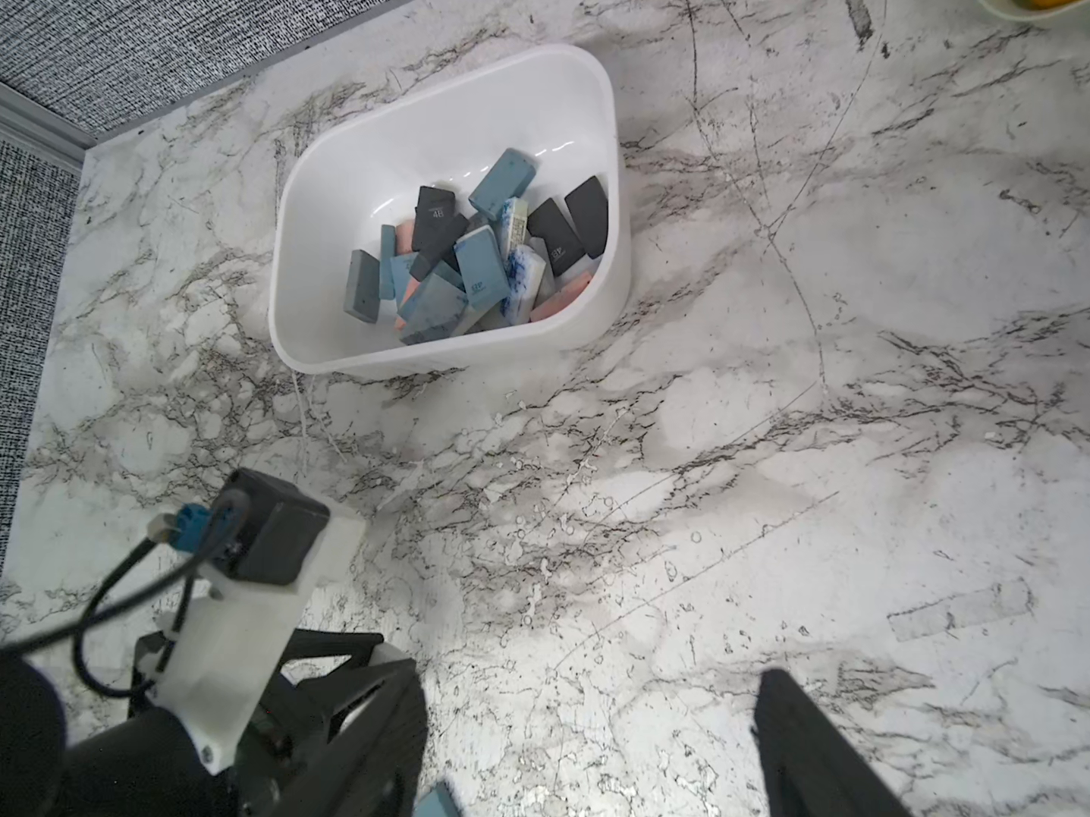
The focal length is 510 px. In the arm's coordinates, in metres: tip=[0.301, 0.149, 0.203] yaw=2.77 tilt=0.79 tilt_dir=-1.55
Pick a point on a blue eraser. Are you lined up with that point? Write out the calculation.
Blue eraser: pixel (508, 177)
Where the gripper would land if lowered vertically: (725, 610)
Error right in the image ≈ -0.130 m
Error up in the image ≈ 0.262 m
Image right, in the arm's axes = (cos(yaw), sin(yaw)) = (cos(2.77), sin(2.77)) = (-0.932, 0.363)
Image up, in the arm's axes = (-sin(yaw), cos(yaw)) = (-0.363, -0.932)
Move = error right * image right + error up * image up = -0.130 * (-0.932, 0.363) + 0.262 * (-0.363, -0.932) = (0.026, -0.291) m
Goal = tip + move = (0.301, 0.149) + (0.026, -0.291) = (0.327, -0.142) m
Distance to move = sqrt(0.026^2 + (-0.291)^2) = 0.292 m
Lined up (within 0.02 m)? 0.292 >= 0.02, so no
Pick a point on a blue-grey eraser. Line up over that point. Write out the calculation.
Blue-grey eraser: pixel (362, 291)
Where the gripper would land if lowered vertically: (725, 610)
Error right in the image ≈ -0.247 m
Error up in the image ≈ 0.200 m
Image right, in the arm's axes = (cos(yaw), sin(yaw)) = (cos(2.77), sin(2.77)) = (-0.932, 0.363)
Image up, in the arm's axes = (-sin(yaw), cos(yaw)) = (-0.363, -0.932)
Move = error right * image right + error up * image up = -0.247 * (-0.932, 0.363) + 0.200 * (-0.363, -0.932) = (0.158, -0.276) m
Goal = tip + move = (0.301, 0.149) + (0.158, -0.276) = (0.459, -0.127) m
Distance to move = sqrt(0.158^2 + (-0.276)^2) = 0.318 m
Lined up already (within 0.02 m)? 0.318 >= 0.02, so no
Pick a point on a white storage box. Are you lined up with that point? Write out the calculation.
White storage box: pixel (533, 105)
Where the gripper would land if lowered vertically: (725, 610)
Error right in the image ≈ -0.099 m
Error up in the image ≈ 0.288 m
Image right, in the arm's axes = (cos(yaw), sin(yaw)) = (cos(2.77), sin(2.77)) = (-0.932, 0.363)
Image up, in the arm's axes = (-sin(yaw), cos(yaw)) = (-0.363, -0.932)
Move = error right * image right + error up * image up = -0.099 * (-0.932, 0.363) + 0.288 * (-0.363, -0.932) = (-0.012, -0.304) m
Goal = tip + move = (0.301, 0.149) + (-0.012, -0.304) = (0.289, -0.155) m
Distance to move = sqrt((-0.012)^2 + (-0.304)^2) = 0.304 m
Lined up (within 0.02 m)? 0.304 >= 0.02, so no
